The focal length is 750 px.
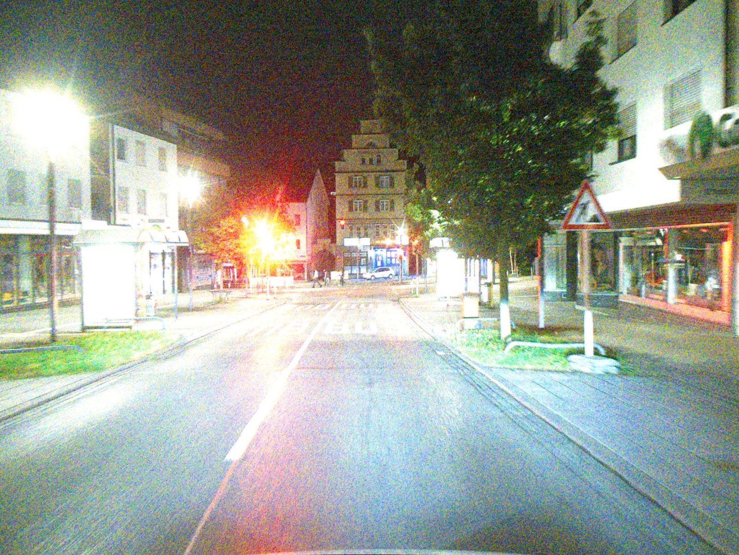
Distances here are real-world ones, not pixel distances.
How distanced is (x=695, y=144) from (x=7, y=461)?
12.0 meters

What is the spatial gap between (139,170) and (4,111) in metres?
13.4

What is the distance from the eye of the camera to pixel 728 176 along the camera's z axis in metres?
15.2

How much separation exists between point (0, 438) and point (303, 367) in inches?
227

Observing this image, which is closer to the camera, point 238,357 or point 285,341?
point 238,357

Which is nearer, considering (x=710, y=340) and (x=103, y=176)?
(x=710, y=340)

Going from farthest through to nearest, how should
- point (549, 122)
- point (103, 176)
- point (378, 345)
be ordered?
1. point (103, 176)
2. point (378, 345)
3. point (549, 122)

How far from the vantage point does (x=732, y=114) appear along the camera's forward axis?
479 inches

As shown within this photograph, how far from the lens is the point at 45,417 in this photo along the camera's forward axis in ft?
28.0

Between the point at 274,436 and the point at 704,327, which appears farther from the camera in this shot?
the point at 704,327

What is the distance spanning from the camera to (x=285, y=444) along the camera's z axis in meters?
7.03

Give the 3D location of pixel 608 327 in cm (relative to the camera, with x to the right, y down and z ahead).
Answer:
(580, 116, 1817)

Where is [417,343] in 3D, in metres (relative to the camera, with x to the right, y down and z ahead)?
(1.07, 1.40, 16.70)

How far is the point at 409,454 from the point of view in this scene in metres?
6.45

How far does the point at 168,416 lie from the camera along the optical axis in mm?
8420

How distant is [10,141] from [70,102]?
24.4 ft

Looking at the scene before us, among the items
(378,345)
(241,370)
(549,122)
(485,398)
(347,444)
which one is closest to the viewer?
(347,444)

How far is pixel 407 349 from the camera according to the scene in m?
15.3

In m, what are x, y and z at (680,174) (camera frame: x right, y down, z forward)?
(6.07, -1.91, 14.62)

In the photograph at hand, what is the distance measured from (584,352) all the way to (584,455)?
21.1 ft

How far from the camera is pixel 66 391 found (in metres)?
10.4

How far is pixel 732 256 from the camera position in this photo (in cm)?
1567

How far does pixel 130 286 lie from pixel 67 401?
410 inches
